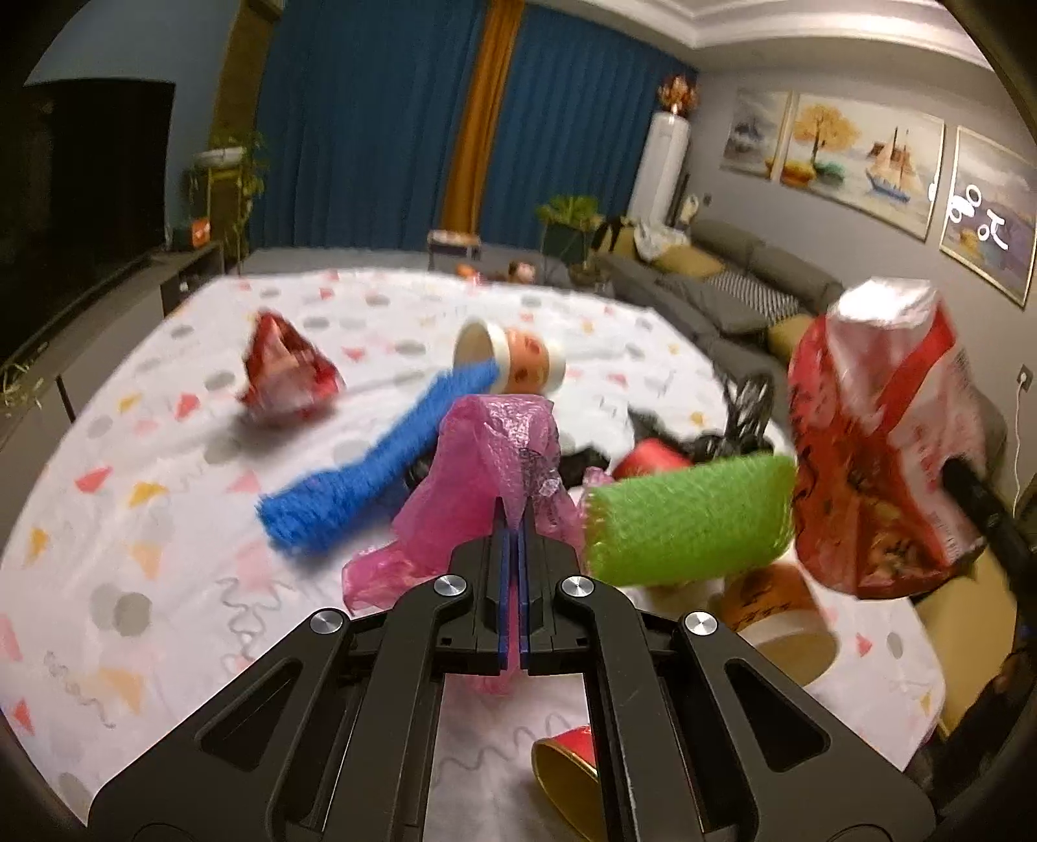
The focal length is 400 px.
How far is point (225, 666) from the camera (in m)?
0.118
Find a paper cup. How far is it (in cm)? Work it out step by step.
Position in the image: (531, 363)
Edges: (455, 348), (564, 374)
Span in pixels = sqrt((564 - 455)^2 + (374 - 348)^2) = 112 px
Actual span ≈ 9.7 cm
Distance from the camera = focal length * actual span / span in pixels = 400 * 9.7 / 112 = 34.6 cm
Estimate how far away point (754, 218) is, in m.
2.185
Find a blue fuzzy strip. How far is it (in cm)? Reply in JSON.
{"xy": [308, 515], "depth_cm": 18.4}
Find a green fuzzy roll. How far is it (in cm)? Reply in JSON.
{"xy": [718, 519], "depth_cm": 15.2}
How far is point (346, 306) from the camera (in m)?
0.450
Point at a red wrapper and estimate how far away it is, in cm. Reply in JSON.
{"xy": [293, 381], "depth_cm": 24.8}
